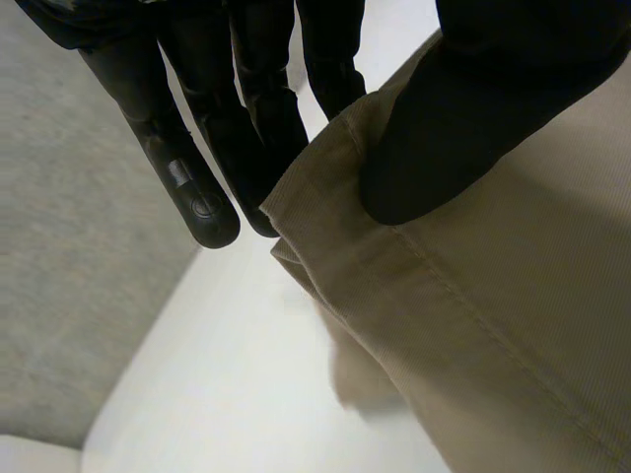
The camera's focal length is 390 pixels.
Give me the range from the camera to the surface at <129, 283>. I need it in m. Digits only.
0.652
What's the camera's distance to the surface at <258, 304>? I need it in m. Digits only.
0.460
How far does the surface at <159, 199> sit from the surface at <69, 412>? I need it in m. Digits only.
0.384
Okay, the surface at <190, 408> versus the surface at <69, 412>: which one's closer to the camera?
surface at <190, 408>
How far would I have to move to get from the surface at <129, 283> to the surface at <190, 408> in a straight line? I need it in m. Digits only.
0.290
